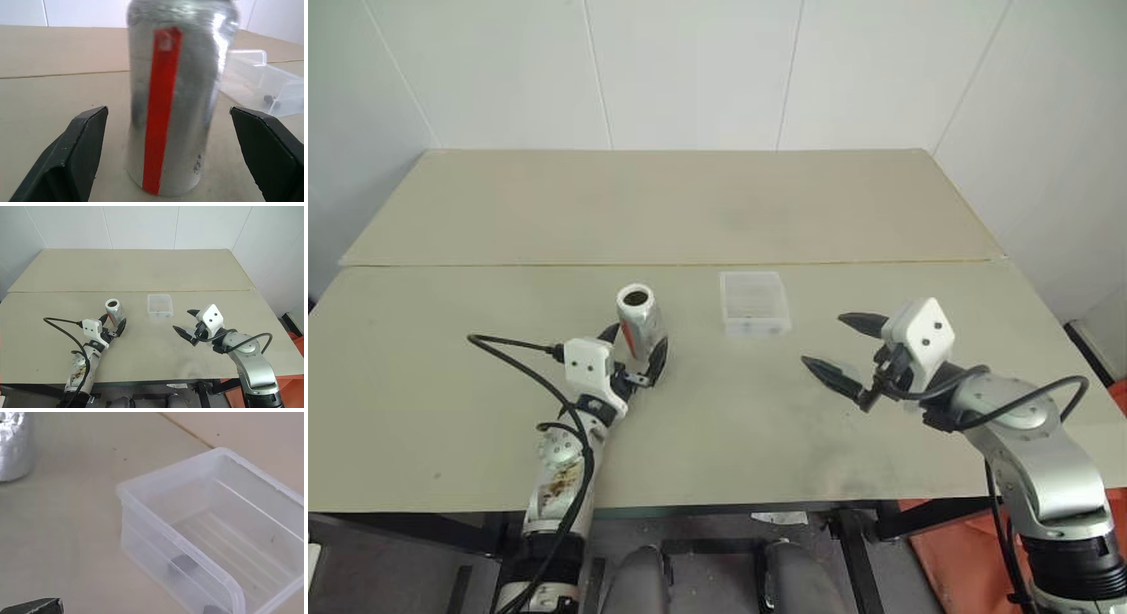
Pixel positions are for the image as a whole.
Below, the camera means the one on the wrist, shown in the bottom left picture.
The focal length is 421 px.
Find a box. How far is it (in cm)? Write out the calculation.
Location: (172, 533)
Endpoints: (157, 470), (291, 594)
Size in pixels = √((291 - 157)² + (594 - 470)²) = 183 px
True size ≈ 11.0 cm
Distance from the camera = focal length · true size / size in pixels = 421 · 11.0 / 183 = 25.3 cm
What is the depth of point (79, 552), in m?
0.267
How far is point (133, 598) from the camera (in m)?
0.251
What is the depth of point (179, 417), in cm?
42.7
